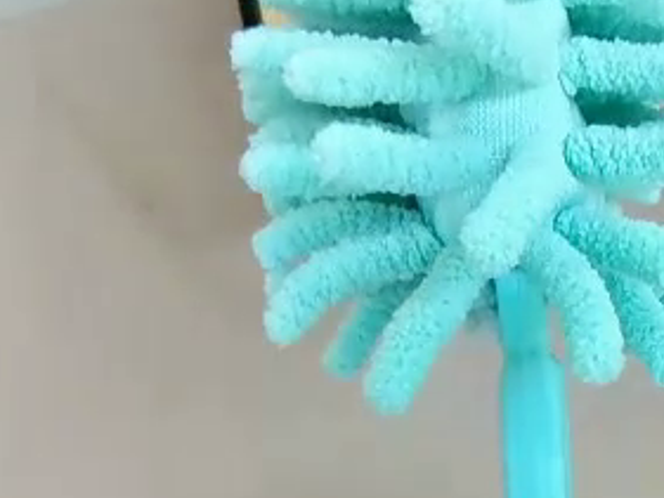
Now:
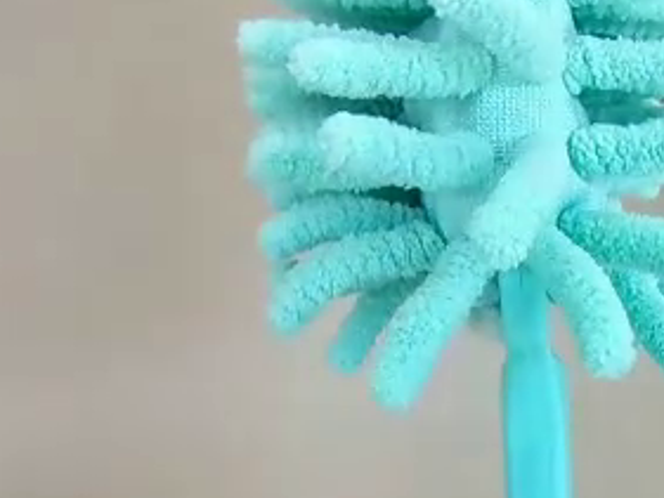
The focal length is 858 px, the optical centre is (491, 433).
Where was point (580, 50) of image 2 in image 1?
moved
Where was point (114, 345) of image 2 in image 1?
out of view
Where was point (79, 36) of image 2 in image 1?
out of view
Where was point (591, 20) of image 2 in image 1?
moved
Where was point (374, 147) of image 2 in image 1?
moved
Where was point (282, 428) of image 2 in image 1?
out of view
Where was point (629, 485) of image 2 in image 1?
out of view
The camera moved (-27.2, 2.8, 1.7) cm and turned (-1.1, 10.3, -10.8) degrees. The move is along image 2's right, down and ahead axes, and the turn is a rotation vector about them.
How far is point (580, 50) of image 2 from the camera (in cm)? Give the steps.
Same point in image 1: it moved, so can't triangulate
Depth ≈ 11.6 cm
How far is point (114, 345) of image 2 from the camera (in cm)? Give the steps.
Same point in image 1: out of view, so can't triangulate
Depth ≈ 41.1 cm
